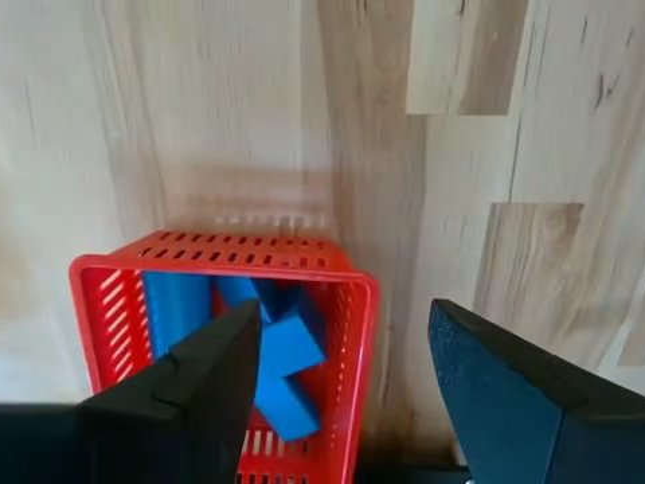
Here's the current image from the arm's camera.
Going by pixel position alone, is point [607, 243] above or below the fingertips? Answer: Above
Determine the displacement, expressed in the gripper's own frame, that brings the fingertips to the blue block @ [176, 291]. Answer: Left by 71 mm, down by 29 mm, forward by 78 mm
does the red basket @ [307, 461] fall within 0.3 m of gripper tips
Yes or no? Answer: Yes
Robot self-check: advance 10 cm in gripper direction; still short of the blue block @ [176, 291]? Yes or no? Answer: No
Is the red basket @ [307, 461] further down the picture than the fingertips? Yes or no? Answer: Yes
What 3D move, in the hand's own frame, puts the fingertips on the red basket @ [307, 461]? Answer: Left by 14 mm, down by 145 mm, forward by 94 mm
